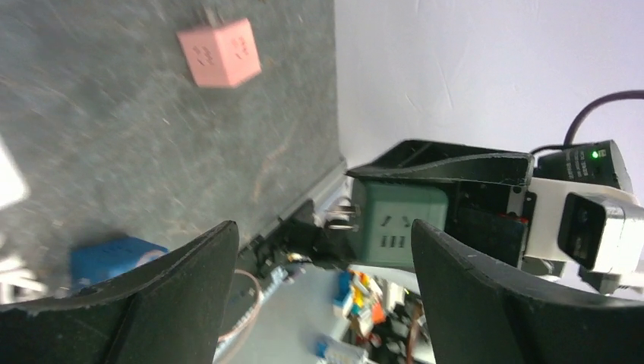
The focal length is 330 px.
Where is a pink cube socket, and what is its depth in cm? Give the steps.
Position in the image: (220, 49)
Edges: (188, 64), (255, 48)
Span in the image = sqrt((255 - 188)^2 + (64 - 48)^2) = 69 px
Real span: about 7.8 cm
Depth = focal length * real span / span in the image = 330 * 7.8 / 69 = 37.3 cm
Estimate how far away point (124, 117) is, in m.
0.318
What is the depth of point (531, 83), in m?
0.629
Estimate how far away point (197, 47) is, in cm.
35.3
